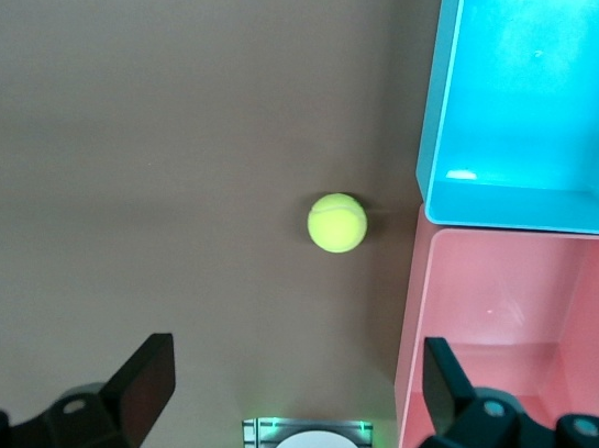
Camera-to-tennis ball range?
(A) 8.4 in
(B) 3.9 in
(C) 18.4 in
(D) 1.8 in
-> (C)
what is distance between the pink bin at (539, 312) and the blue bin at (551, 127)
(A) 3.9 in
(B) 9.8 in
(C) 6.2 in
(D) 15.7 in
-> (B)
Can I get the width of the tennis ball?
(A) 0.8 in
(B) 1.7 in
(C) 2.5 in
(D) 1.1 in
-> (C)
